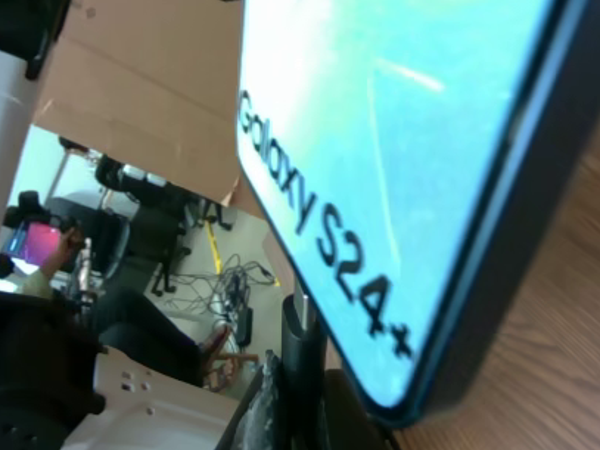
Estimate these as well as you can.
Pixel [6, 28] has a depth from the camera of 19.8 cm.
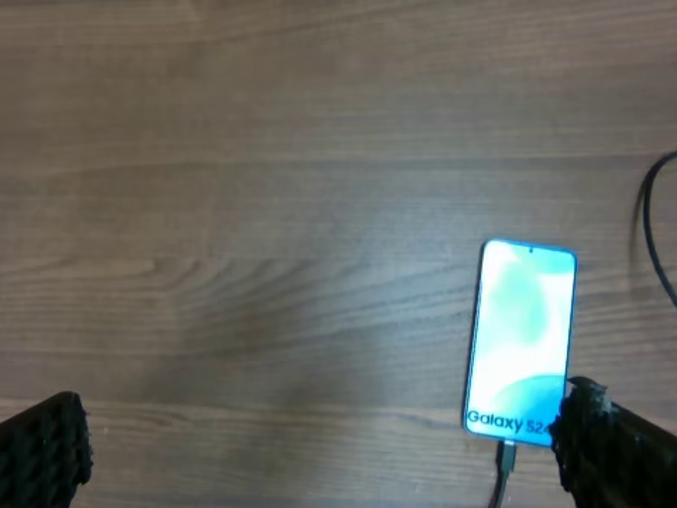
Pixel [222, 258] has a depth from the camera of 39.6 cm.
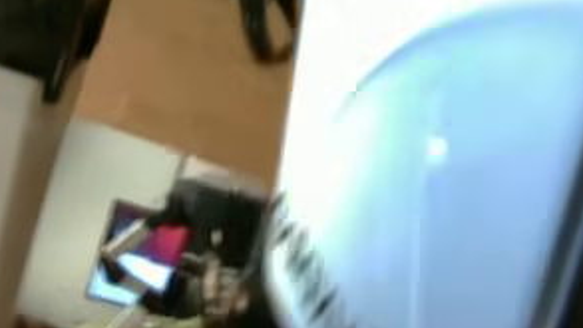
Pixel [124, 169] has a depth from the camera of 390.6 cm.
